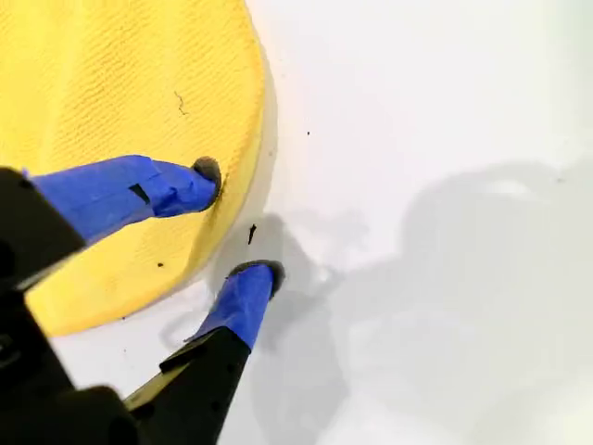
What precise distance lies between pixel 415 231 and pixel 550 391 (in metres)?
0.076

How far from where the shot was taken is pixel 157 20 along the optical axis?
0.547ft

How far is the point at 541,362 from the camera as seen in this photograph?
152 mm

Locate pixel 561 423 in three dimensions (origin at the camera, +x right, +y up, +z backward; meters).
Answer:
(0.096, -0.074, -0.153)

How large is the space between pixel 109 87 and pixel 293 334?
0.131 metres

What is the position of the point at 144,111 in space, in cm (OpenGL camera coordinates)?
(-6.5, 4.6, -17.6)

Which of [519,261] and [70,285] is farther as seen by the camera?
[70,285]

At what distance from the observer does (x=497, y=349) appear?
0.513 ft

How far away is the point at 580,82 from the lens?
0.443 ft

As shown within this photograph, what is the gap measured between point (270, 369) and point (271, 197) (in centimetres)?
7.8

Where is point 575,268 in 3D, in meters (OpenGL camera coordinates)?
(0.095, -0.016, -0.144)

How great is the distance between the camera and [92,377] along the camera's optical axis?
0.742ft

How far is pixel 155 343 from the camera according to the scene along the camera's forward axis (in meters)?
0.207

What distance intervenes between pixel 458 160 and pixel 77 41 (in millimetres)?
162

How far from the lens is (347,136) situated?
0.160 metres

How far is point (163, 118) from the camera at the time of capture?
17.4cm

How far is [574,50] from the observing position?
0.134 metres

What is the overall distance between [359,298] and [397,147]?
0.200 ft

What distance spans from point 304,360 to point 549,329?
0.095 metres
